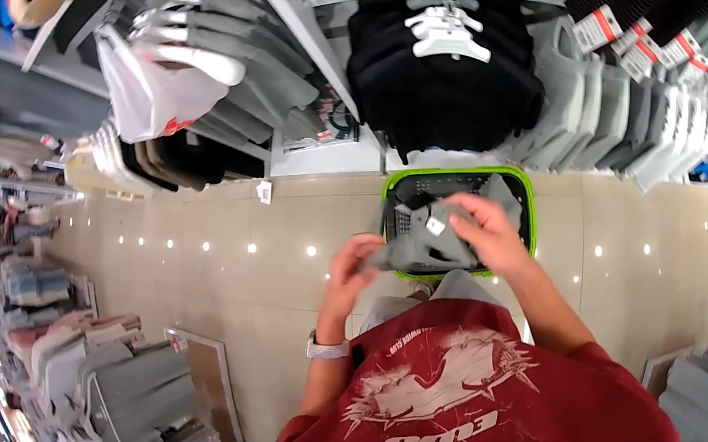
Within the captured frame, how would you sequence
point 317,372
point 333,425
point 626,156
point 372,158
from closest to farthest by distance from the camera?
point 333,425
point 317,372
point 626,156
point 372,158

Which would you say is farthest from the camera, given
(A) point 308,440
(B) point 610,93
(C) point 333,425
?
(B) point 610,93

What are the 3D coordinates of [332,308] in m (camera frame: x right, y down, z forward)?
(-0.032, 0.121, 0.401)

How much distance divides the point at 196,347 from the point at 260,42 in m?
1.928

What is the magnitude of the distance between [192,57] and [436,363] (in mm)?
639

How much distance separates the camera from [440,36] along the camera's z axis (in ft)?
1.612

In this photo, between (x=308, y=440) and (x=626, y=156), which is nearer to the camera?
(x=308, y=440)

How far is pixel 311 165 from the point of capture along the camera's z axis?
5.017 feet

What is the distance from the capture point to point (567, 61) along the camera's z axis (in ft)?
1.653

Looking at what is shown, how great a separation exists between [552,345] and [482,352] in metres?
0.115

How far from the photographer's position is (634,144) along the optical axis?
509 mm

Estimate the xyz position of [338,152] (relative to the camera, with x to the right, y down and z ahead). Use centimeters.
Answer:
(-7.9, -34.0, 145.8)

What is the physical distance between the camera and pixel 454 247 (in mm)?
319

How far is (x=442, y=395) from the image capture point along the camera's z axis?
0.920ft

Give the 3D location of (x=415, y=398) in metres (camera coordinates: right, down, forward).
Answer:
(0.068, 0.211, 0.303)

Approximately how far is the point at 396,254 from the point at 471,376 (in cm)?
19.2

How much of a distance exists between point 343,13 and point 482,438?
1091 mm

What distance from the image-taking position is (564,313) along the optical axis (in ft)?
0.991

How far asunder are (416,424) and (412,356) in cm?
12.4

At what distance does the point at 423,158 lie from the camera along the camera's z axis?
1.285m

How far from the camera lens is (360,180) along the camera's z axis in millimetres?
1511

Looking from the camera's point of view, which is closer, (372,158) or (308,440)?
(308,440)

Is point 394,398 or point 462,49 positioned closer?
point 394,398
